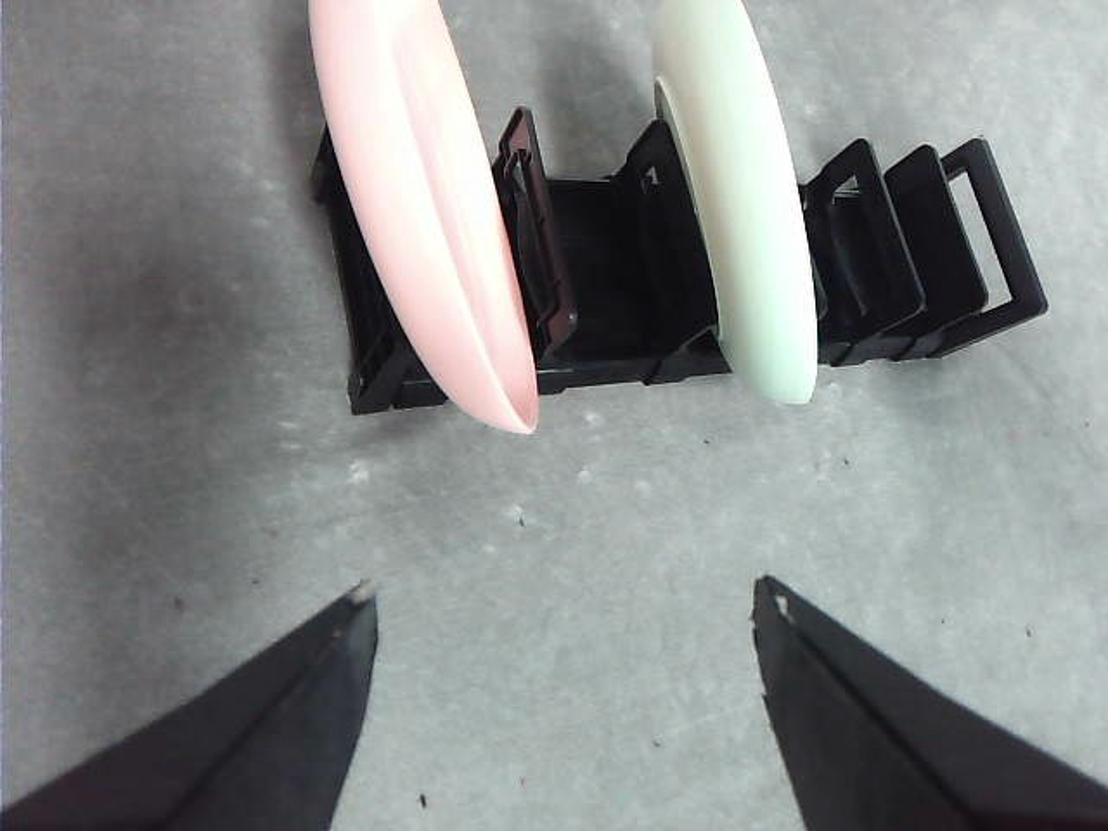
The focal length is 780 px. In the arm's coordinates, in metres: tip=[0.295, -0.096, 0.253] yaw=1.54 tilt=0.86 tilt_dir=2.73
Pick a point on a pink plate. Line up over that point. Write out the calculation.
Pink plate: pixel (425, 208)
Going straight down, the gripper lands at: (345, 710)
Offset right in the image: about -0.017 m, ignoring height (the point only appears right of the landing spot because of the viewpoint)
Offset up in the image: about 0.118 m
Image right, in the arm's axes = (cos(yaw), sin(yaw)) = (cos(1.54), sin(1.54)) = (0.031, 1.000)
Image up, in the arm's axes = (-sin(yaw), cos(yaw)) = (-1.000, 0.031)
Move = offset right * image right + offset up * image up = -0.017 * (0.031, 1.000) + 0.118 * (-1.000, 0.031) = (-0.119, -0.013) m
New position = tip + move = (0.295, -0.096) + (-0.119, -0.013) = (0.176, -0.109) m
Length of the move = sqrt((-0.119)^2 + (-0.013)^2) = 0.120 m
Lined up to begin with (within 0.02 m)? 0.120 >= 0.02, so no
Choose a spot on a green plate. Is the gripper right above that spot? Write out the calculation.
Green plate: pixel (736, 191)
Going straight down, the gripper lands at: (345, 710)
Offset right in the image: about 0.098 m
Offset up in the image: about 0.170 m
Image right, in the arm's axes = (cos(yaw), sin(yaw)) = (cos(1.54), sin(1.54)) = (0.031, 1.000)
Image up, in the arm's axes = (-sin(yaw), cos(yaw)) = (-1.000, 0.031)
Move = offset right * image right + offset up * image up = 0.098 * (0.031, 1.000) + 0.170 * (-1.000, 0.031) = (-0.167, 0.103) m
New position = tip + move = (0.295, -0.096) + (-0.167, 0.103) = (0.128, 0.007) m
Length of the move = sqrt((-0.167)^2 + 0.103^2) = 0.196 m
Lined up (within 0.02 m)? 0.196 >= 0.02, so no
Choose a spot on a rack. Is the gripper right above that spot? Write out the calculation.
Rack: pixel (606, 295)
Going straight down, the gripper lands at: (345, 710)
Offset right in the image: about 0.110 m
Offset up in the image: about 0.207 m
Image right, in the arm's axes = (cos(yaw), sin(yaw)) = (cos(1.54), sin(1.54)) = (0.031, 1.000)
Image up, in the arm's axes = (-sin(yaw), cos(yaw)) = (-1.000, 0.031)
Move = offset right * image right + offset up * image up = 0.110 * (0.031, 1.000) + 0.207 * (-1.000, 0.031) = (-0.204, 0.116) m
New position = tip + move = (0.295, -0.096) + (-0.204, 0.116) = (0.091, 0.020) m
Length of the move = sqrt((-0.204)^2 + 0.116^2) = 0.235 m
Lined up (within 0.02 m)? 0.235 >= 0.02, so no
